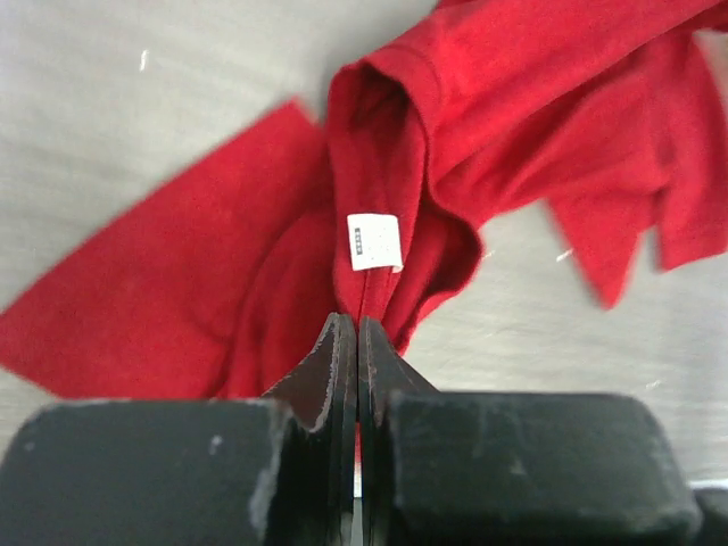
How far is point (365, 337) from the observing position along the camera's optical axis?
4.83 inches

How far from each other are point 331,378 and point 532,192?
267 millimetres

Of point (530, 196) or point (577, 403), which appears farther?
point (530, 196)

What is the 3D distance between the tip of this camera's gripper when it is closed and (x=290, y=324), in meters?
0.09

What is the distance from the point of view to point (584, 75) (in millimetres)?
291

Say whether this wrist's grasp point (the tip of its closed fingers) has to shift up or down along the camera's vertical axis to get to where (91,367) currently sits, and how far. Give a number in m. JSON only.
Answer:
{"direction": "down", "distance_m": 0.025}

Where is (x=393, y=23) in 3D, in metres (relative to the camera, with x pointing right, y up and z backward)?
(0.017, 0.150, -0.264)

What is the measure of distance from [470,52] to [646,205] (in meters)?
0.21

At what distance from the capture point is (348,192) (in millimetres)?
223

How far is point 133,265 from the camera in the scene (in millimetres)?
213

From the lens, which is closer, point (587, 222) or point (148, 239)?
point (148, 239)

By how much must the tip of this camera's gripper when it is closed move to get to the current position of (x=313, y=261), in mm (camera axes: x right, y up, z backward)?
(-24, 26, -85)

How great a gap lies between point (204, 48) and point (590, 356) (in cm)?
35.9

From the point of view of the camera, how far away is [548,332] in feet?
1.14

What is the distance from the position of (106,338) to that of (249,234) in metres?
0.08

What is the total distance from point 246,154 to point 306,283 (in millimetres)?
74

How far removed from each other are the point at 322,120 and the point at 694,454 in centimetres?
50.5

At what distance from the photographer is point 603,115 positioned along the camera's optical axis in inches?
13.10

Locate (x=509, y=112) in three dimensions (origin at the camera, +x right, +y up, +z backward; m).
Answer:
(0.087, 0.099, -0.270)

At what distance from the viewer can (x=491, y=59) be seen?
0.869 feet

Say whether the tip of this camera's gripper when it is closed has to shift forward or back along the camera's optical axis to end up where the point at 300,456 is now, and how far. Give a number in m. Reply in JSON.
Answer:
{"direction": "back", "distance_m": 0.106}

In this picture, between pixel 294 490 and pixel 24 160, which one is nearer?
pixel 294 490

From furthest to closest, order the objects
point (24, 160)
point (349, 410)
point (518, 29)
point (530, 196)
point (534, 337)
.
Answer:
point (534, 337), point (530, 196), point (518, 29), point (24, 160), point (349, 410)

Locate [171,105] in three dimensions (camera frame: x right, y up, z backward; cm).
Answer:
(-9.4, 8.3, -21.6)

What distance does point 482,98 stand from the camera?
26.7cm

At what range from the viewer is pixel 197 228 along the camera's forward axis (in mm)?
224

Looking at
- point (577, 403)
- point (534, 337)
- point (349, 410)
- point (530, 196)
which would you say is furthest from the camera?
point (534, 337)
